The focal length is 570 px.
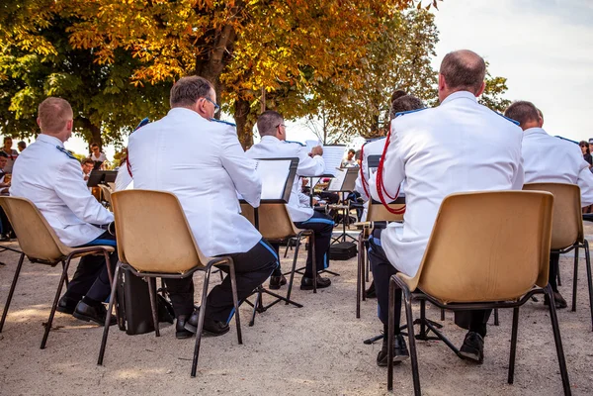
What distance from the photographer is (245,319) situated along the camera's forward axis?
15.4 feet

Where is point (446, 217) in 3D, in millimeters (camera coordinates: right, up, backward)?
(650, -84, -2459)

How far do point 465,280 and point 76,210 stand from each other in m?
2.92

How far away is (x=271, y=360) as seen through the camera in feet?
11.9

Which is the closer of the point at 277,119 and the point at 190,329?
the point at 190,329

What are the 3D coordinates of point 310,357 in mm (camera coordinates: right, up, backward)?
(93, -1034, -3670)

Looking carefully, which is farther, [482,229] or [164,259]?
[164,259]

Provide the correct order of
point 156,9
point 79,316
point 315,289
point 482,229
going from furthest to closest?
point 156,9 → point 315,289 → point 79,316 → point 482,229

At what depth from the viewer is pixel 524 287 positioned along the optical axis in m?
2.60

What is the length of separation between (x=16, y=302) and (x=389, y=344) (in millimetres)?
3926

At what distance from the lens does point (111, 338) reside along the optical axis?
4.19 meters

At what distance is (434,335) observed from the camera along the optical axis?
4133 millimetres

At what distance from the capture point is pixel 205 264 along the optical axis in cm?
353

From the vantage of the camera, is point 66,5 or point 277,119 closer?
point 277,119

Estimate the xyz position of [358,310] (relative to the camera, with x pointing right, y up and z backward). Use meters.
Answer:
(0.51, -0.92, -4.67)

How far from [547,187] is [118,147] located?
84.7ft

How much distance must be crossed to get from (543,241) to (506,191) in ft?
1.23

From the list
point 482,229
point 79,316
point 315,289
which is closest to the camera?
point 482,229

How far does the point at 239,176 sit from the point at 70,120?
170 cm

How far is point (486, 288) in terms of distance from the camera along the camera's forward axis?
2555mm

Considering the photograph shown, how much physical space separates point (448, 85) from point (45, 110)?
3132 mm

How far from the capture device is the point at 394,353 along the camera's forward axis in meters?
3.33

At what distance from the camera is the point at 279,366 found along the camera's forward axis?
352 centimetres
